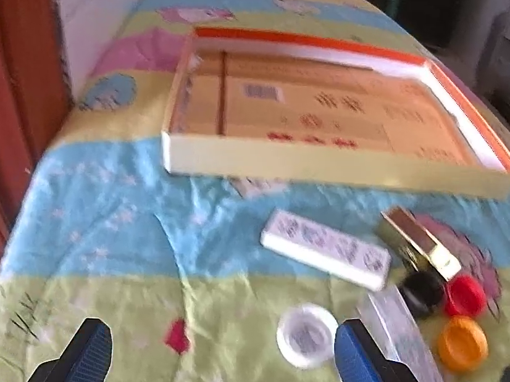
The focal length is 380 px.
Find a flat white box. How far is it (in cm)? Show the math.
Location: (324, 249)
Opposite edges: (265, 225), (387, 272)
Apparent span = √((387 - 265)² + (272 - 225)²) = 131 px
Physical span ≈ 7.8 cm
Depth = focal length · physical span / apparent span = 380 · 7.8 / 131 = 22.6 cm
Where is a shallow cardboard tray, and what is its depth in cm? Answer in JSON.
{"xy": [332, 168], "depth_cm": 25.7}
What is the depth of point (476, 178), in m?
0.258
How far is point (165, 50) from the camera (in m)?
0.414
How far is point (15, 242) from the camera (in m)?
0.218
